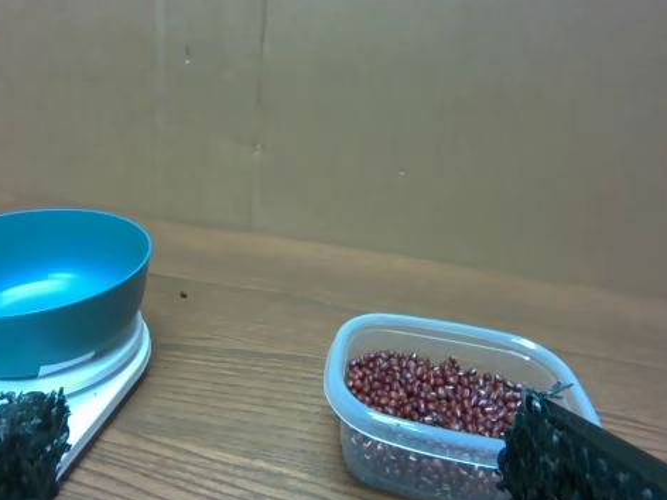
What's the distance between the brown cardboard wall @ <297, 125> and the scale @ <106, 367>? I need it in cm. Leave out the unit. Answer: 38.2
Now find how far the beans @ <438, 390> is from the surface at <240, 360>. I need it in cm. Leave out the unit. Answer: 16.7
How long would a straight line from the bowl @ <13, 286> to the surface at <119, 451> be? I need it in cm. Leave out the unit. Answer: 17.5
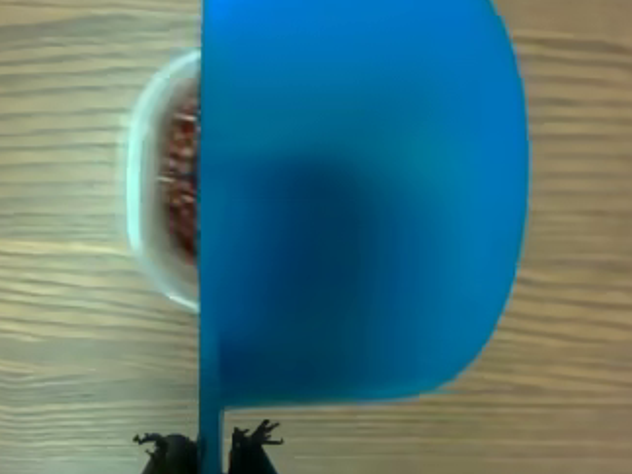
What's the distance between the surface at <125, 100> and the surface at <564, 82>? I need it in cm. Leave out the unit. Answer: 23.2
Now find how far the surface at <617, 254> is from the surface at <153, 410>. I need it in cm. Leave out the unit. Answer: 26.8
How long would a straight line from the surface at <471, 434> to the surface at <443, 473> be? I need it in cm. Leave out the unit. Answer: 2.7
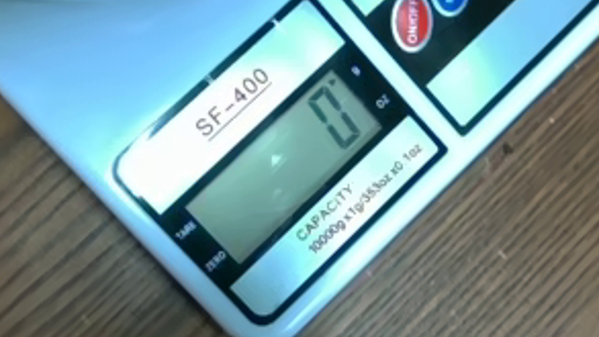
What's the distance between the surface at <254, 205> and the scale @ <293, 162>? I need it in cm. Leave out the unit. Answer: 1.5
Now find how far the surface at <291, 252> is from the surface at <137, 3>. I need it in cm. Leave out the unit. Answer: 7.1
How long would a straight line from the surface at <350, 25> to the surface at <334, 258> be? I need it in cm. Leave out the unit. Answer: 5.9
